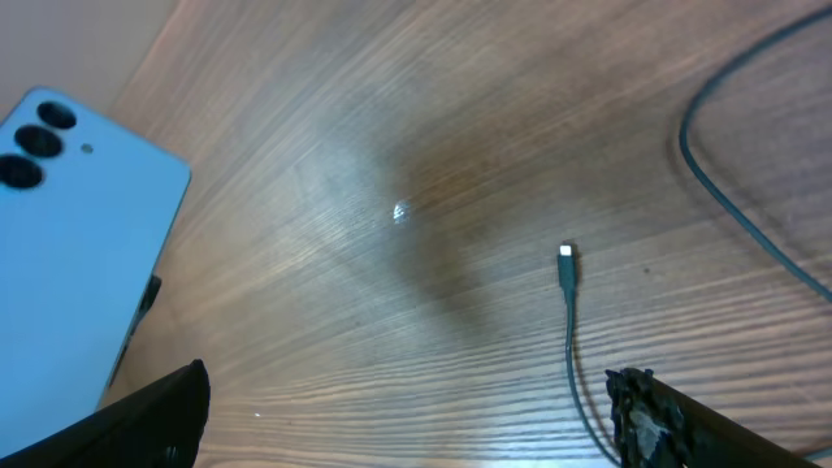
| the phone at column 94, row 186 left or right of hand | left |
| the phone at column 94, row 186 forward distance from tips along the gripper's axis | 9.6 cm |
